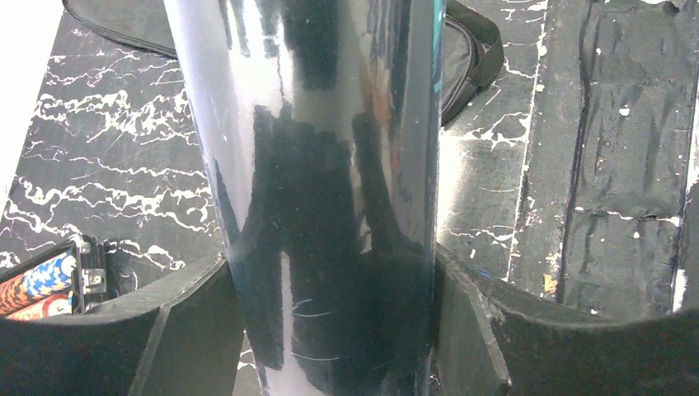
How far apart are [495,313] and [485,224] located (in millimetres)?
216

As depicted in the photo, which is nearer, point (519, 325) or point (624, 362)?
point (624, 362)

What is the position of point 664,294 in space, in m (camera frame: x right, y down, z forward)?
(0.212, 0.061, 0.232)

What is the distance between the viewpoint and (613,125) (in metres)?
0.261

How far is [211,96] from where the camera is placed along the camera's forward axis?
7.3cm

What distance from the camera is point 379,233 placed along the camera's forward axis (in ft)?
0.270

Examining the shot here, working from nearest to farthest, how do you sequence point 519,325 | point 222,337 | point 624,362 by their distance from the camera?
point 624,362
point 519,325
point 222,337

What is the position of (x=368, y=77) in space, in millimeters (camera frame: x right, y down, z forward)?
(5, -23, 67)

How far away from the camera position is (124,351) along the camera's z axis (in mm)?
61

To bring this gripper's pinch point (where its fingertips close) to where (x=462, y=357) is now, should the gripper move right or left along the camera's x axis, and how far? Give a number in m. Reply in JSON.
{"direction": "right", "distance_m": 0.036}

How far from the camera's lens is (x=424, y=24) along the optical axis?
0.070 m

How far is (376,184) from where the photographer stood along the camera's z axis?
0.077 m

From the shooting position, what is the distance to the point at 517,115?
285 mm

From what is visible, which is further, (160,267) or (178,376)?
(160,267)

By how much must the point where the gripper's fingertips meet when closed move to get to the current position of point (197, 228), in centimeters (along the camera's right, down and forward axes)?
(-15.7, 1.2, 24.1)

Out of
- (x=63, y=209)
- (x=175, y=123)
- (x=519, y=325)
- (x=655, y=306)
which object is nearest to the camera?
(x=519, y=325)

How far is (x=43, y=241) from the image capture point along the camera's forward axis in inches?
19.36

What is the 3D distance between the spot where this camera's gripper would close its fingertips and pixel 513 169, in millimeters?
192

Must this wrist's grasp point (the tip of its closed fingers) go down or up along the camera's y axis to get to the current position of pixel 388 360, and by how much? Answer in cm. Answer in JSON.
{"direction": "down", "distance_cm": 2.8}

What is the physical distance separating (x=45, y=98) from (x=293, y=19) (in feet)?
2.229

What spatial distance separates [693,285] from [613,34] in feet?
0.617

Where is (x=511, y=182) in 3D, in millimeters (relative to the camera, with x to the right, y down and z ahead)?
(132, -15, 278)

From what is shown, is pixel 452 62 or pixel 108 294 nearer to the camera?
pixel 452 62

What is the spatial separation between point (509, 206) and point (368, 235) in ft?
0.755

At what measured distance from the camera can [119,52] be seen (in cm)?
49.8

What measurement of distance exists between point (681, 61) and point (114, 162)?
1.902 ft

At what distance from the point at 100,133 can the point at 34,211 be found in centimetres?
16.0
